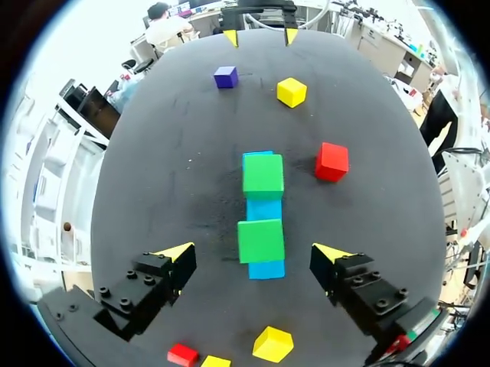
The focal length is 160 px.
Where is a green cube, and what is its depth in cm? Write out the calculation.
Location: (261, 238)
Edges: (238, 242), (283, 239)
Size in pixels = √((283 - 238)² + (242 - 239)²) = 45 px
Real size ≈ 3.1 cm
Depth = focal length × real size / size in pixels = 160 × 3.1 / 45 = 11.0 cm
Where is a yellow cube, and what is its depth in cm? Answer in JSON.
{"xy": [292, 91], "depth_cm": 18.7}
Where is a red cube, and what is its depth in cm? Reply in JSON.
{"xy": [332, 160], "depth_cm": 15.0}
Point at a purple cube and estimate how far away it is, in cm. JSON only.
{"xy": [227, 74], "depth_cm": 21.4}
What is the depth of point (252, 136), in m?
0.203
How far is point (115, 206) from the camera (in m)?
0.193
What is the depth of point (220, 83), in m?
0.233
